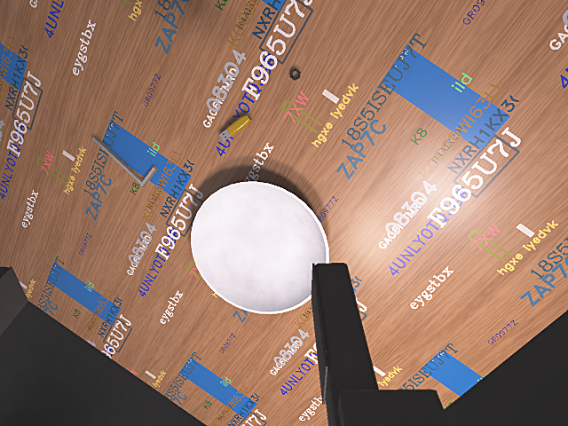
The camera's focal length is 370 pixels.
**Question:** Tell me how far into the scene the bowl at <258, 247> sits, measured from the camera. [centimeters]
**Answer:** 43 centimeters

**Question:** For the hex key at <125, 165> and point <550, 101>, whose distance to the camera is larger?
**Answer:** The hex key at <125, 165>

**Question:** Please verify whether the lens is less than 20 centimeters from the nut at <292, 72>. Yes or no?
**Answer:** No

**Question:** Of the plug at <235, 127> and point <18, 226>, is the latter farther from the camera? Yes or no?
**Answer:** Yes

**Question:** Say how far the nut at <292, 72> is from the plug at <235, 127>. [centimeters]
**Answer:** 8 centimeters

